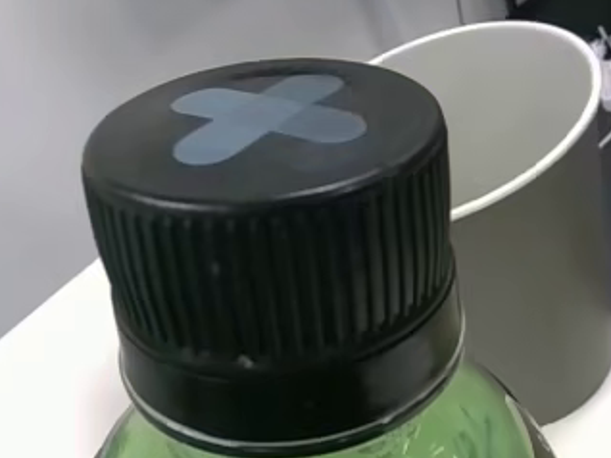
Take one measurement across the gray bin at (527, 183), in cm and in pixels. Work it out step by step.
True size ≈ 27.2 cm
Edges: (476, 26), (593, 395)
Size in the image = √((593 - 476)² + (395 - 26)²) = 387 px
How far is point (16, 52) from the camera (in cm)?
160.3
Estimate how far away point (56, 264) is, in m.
1.820
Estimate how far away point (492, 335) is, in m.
0.467
